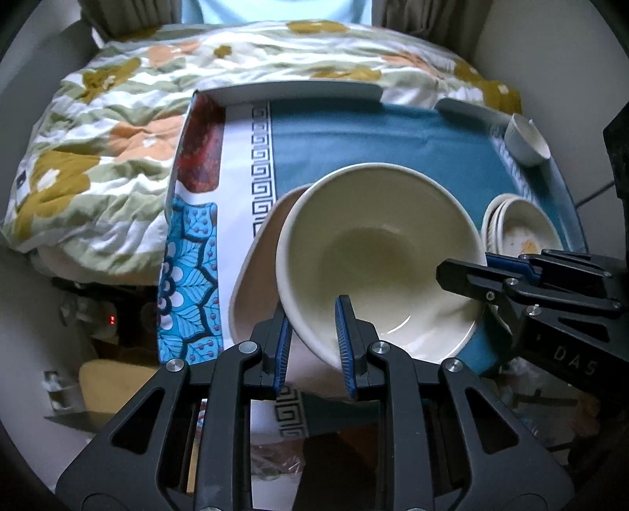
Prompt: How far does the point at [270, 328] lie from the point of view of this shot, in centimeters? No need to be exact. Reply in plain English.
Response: Looking through the camera, the point at [270, 328] is about 9cm away.

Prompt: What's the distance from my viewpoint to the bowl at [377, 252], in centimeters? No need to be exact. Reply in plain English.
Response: The picture puts the bowl at [377, 252] at a depth of 16cm.

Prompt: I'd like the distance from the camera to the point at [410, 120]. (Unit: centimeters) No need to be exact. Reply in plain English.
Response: From the lens, the point at [410, 120] is about 32cm away.

